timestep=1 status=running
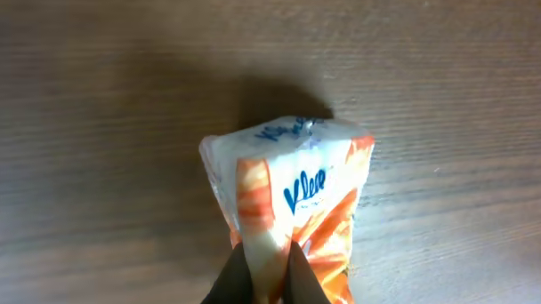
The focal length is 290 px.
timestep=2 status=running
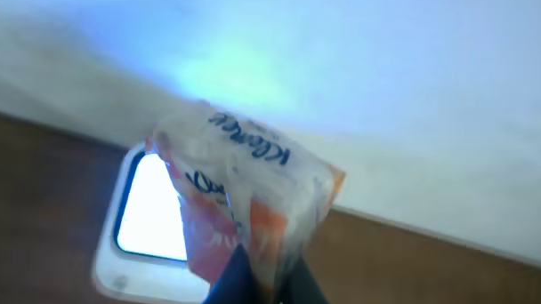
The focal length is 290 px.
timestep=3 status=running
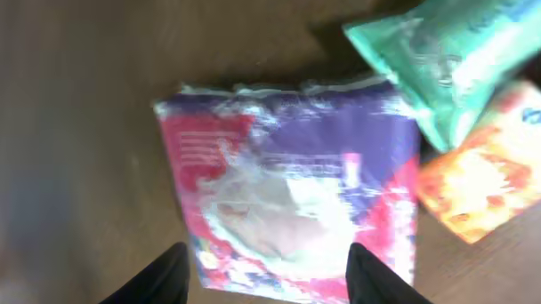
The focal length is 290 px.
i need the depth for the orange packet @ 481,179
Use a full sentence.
Judging by eye, the orange packet @ 481,179 is 136 mm from the camera.

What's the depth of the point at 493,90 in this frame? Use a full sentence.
From the lens, the point at 493,90 is about 124 mm away.

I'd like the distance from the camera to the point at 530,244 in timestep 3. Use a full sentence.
In camera coordinates, the point at 530,244 in timestep 3 has a depth of 174 mm.

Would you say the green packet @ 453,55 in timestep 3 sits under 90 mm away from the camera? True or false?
false

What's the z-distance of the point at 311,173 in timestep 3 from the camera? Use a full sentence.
Seen from the camera, the point at 311,173 in timestep 3 lies at a depth of 136 mm.

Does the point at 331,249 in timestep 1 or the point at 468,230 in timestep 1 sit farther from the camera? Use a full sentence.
Out of the point at 331,249 in timestep 1 and the point at 468,230 in timestep 1, the one further from the camera is the point at 468,230 in timestep 1.

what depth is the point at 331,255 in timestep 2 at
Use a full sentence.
The distance between the lens and the point at 331,255 in timestep 2 is 317 mm.

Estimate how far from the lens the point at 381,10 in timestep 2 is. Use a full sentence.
The distance between the camera and the point at 381,10 in timestep 2 comes out to 159 mm.

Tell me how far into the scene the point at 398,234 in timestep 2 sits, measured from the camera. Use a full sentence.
The estimated depth of the point at 398,234 in timestep 2 from the camera is 350 mm.

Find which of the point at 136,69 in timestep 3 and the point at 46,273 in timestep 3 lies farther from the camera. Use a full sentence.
Checking the point at 136,69 in timestep 3 against the point at 46,273 in timestep 3, the farther from the camera turns out to be the point at 46,273 in timestep 3.

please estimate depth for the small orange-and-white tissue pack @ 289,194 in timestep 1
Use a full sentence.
The range from the camera to the small orange-and-white tissue pack @ 289,194 in timestep 1 is 71 mm.

